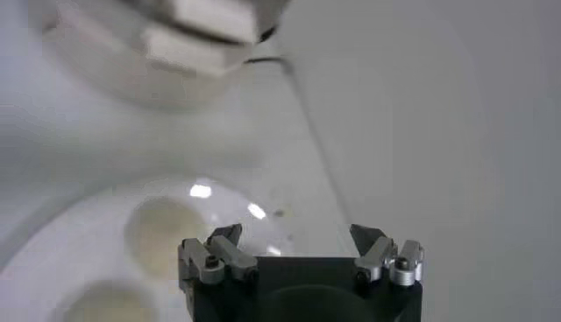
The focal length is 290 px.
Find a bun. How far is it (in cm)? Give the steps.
Pixel: (162, 229)
Edges: (139, 265), (183, 202)
Size in pixels = √((183 - 139)² + (265 - 202)²) = 77 px
Real size ≈ 7.8 cm
Depth = focal length · real size / size in pixels = 290 · 7.8 / 77 = 29.4 cm
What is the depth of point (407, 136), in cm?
46.1
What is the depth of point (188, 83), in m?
0.422
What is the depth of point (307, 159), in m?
0.493
